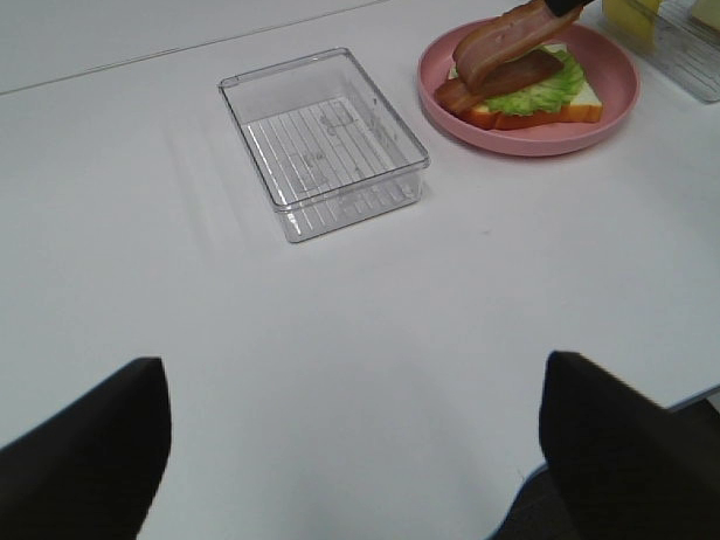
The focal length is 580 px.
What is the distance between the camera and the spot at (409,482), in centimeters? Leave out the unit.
35.2
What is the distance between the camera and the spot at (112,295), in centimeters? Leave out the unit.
44.7
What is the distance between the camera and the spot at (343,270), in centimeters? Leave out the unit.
45.3
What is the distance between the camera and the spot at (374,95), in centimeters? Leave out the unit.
52.0
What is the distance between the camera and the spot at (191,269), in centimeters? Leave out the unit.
46.0
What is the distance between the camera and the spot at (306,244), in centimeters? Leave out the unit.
47.1
